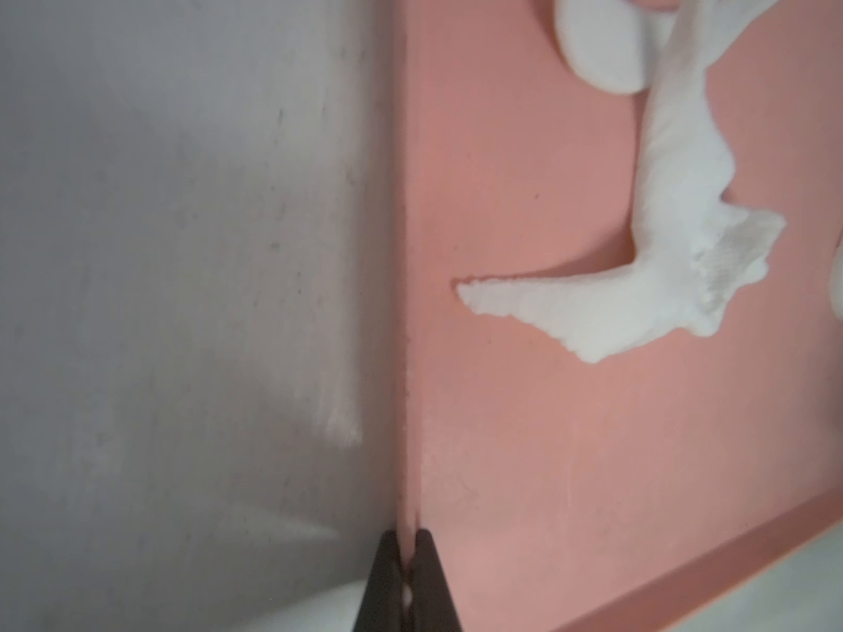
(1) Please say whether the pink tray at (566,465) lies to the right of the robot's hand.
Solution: yes
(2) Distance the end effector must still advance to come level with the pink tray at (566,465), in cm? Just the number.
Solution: 2.0
